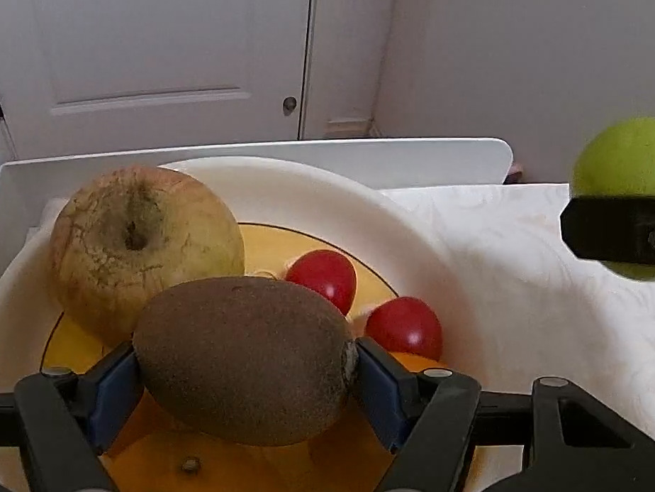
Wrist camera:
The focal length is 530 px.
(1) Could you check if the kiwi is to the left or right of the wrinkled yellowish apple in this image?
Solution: right
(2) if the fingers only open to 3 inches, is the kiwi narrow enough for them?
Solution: yes
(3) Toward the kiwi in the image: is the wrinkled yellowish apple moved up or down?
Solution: down
